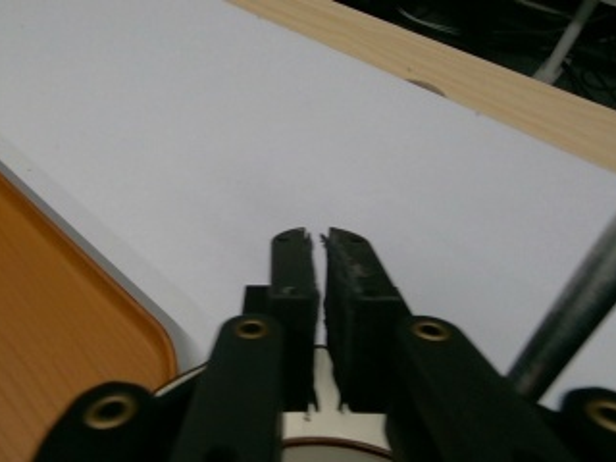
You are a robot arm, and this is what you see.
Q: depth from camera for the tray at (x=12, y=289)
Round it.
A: 20 cm
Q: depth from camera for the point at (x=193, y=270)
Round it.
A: 21 cm
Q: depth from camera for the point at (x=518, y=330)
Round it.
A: 20 cm
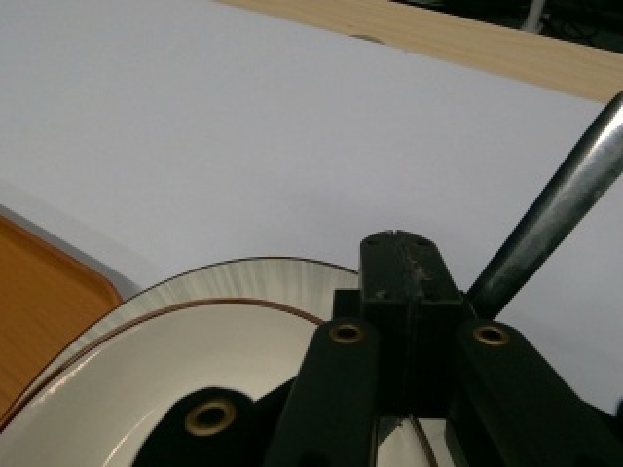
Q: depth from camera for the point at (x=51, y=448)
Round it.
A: 11 cm
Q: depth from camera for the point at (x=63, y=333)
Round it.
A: 20 cm
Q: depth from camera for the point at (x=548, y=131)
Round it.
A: 24 cm
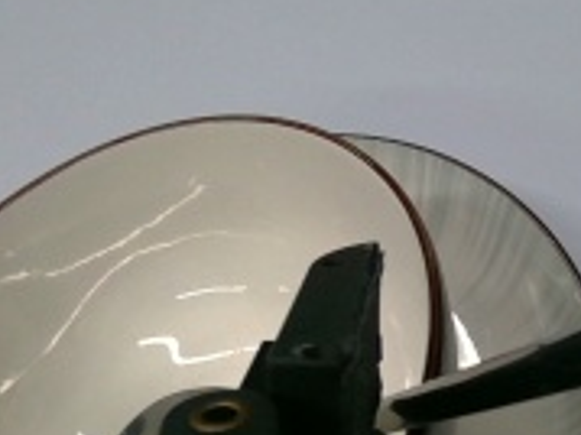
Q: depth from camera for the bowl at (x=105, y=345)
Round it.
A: 17 cm
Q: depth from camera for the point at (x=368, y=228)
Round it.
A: 14 cm
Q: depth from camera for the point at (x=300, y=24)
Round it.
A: 31 cm
